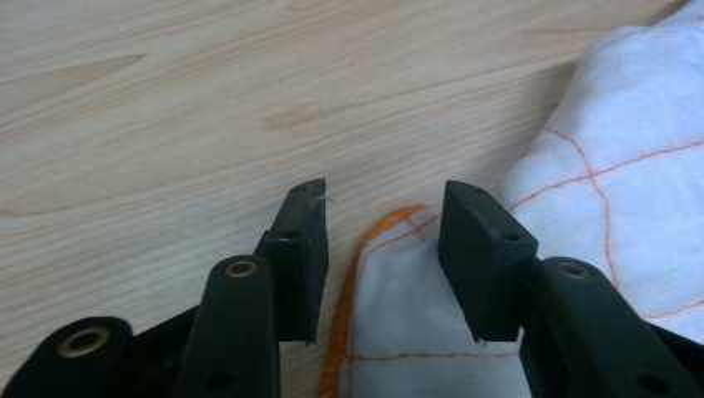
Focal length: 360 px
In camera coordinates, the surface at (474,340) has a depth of 3 inches.
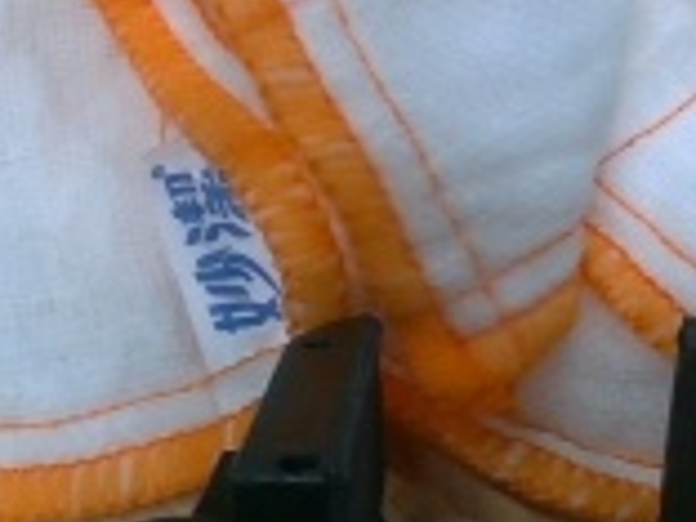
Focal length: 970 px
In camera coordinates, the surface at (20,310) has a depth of 5 inches.
